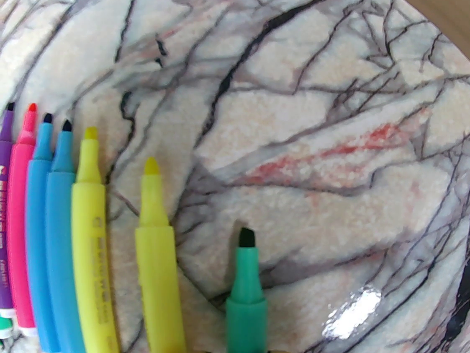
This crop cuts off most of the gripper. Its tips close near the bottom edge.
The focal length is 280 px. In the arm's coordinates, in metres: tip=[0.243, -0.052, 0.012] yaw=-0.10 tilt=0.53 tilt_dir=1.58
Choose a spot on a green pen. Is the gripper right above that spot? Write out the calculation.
Green pen: pixel (245, 316)
Going straight down, the gripper lands at: (247, 340)
Offset right in the picture ≈ -0.001 m
Offset up in the picture ≈ 0.009 m
Picture right, in the arm's axes = (cos(yaw), sin(yaw)) = (cos(-0.10), sin(-0.10)) = (0.995, -0.100)
Picture up, in the arm's axes = (-sin(yaw), cos(yaw)) = (0.100, 0.995)
Move = offset right · picture right + offset up · picture up = -0.001 · (0.995, -0.100) + 0.009 · (0.100, 0.995) = (0.000, 0.009) m
New position = tip + move = (0.243, -0.052) + (0.000, 0.009) = (0.243, -0.043) m
Distance to move = √(0.000² + 0.009²) = 0.009 m
Lined up (within 0.02 m)? 0.009 < 0.02, so yes
